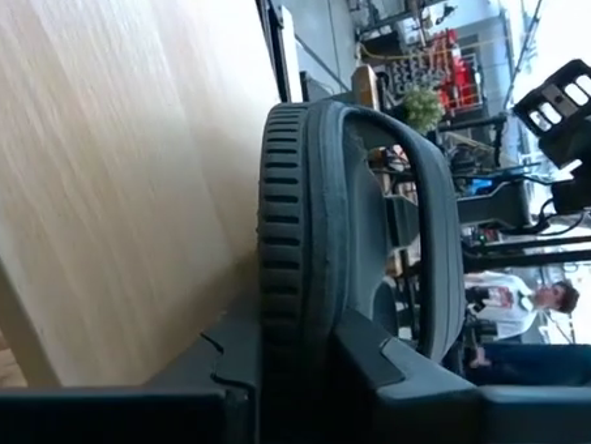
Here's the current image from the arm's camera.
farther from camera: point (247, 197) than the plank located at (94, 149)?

Yes

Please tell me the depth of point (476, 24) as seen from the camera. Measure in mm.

It's 4946 mm away.

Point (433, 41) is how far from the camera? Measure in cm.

That's 514.1 cm.

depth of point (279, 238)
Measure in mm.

87 mm from the camera.

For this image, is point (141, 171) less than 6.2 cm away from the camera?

No

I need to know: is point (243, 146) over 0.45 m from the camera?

No

